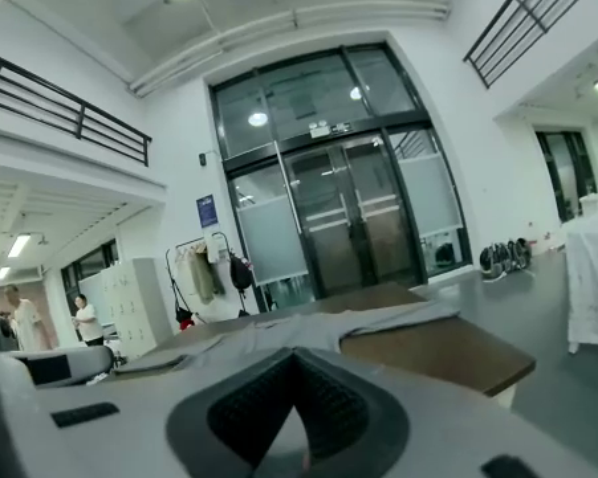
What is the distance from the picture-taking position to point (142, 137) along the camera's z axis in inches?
107.63

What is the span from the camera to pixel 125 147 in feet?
7.815

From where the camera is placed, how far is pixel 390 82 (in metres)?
2.914

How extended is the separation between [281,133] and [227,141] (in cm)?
95.0

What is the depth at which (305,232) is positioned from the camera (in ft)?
9.624

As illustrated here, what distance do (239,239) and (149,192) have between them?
1561 millimetres

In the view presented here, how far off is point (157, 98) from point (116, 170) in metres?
2.130

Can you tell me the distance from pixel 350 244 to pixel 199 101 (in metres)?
3.442

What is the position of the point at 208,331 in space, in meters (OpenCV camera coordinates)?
(-0.442, 0.452, 0.867)

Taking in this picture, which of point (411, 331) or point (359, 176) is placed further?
point (359, 176)

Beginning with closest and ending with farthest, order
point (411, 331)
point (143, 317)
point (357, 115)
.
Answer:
point (411, 331) < point (143, 317) < point (357, 115)

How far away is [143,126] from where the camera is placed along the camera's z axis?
2.900 m

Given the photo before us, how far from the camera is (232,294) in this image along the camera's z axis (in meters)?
2.709

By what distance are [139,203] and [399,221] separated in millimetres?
3889

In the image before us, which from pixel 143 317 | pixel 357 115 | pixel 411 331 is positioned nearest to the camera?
pixel 411 331

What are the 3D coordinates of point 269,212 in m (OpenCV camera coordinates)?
(-0.444, -0.410, 3.035)

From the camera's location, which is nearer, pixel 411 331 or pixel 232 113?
pixel 411 331

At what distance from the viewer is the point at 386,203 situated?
281.2 cm

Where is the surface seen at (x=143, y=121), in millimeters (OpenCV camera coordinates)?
(-2888, -2277, 2913)

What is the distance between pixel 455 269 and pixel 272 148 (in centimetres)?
340.1

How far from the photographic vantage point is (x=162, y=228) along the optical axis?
285.6cm

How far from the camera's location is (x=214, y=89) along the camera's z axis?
10.509ft

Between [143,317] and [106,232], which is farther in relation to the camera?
[106,232]
